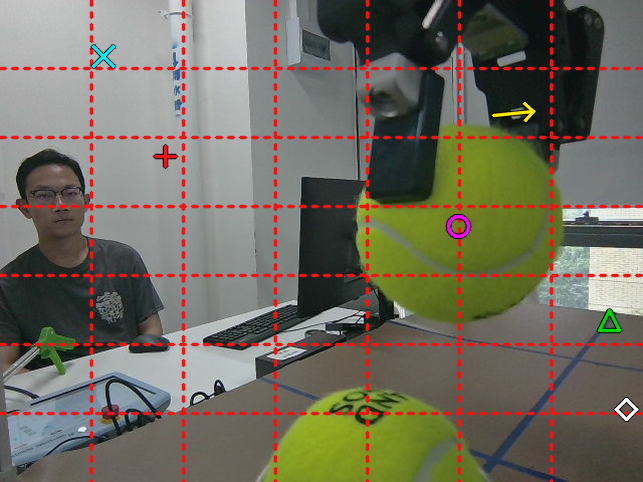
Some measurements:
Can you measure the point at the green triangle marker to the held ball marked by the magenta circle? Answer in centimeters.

Just about 110.7cm.

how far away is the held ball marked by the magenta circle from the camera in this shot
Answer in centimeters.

I'd estimate 15.6cm.

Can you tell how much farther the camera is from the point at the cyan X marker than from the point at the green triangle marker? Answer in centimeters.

About 128.3cm further away.

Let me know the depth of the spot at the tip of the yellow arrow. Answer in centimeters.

About 20.8cm from the camera.

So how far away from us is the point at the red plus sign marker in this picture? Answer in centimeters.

The camera is 261.3cm from the point at the red plus sign marker.

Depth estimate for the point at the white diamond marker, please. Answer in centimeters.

About 63.5cm from the camera.

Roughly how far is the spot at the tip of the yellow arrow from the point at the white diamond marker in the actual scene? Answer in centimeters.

That's roughly 60.7cm.

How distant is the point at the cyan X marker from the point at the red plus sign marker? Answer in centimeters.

Just about 57.3cm.

